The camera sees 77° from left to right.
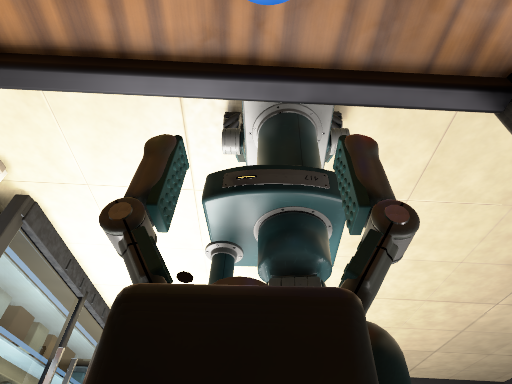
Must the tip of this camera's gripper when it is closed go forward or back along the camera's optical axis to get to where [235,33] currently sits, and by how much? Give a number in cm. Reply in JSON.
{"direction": "forward", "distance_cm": 24.8}

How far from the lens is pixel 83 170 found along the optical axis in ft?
5.723

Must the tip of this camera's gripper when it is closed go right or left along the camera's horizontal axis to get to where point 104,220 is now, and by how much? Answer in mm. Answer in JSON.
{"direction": "left", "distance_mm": 44}

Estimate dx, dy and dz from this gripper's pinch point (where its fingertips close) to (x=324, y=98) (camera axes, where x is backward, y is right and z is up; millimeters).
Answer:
(-272, 81, 101)

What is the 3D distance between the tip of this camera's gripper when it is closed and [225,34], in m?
0.302

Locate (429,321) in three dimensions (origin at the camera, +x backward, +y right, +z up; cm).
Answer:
(-299.3, 160.2, -119.6)

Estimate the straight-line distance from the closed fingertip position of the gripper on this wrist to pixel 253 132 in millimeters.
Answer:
854

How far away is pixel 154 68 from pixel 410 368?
4.783 meters

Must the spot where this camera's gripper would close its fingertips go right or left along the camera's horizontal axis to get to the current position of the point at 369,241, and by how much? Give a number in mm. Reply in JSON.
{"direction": "right", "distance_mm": 28}

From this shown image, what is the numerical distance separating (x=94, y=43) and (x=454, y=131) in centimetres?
155.6

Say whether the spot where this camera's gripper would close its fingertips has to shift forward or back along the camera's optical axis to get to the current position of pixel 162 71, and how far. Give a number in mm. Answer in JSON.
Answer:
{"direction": "forward", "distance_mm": 258}

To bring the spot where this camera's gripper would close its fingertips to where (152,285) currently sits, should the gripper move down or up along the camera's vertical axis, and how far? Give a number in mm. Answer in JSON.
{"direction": "down", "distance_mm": 24}

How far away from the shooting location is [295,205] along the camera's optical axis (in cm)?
62.7

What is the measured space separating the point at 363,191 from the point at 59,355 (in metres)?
2.676

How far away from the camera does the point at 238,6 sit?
13.66 inches

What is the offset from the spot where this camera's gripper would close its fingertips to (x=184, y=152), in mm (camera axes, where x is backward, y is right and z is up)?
(-2, -28, 3)

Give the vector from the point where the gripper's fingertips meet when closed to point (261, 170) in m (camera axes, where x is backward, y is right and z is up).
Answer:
(-0.521, 0.009, 0.031)

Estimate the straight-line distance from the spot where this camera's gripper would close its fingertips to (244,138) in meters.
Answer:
0.893

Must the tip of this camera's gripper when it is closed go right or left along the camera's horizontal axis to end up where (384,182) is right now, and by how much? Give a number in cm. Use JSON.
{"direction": "right", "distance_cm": 3.8}

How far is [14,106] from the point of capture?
1468 mm
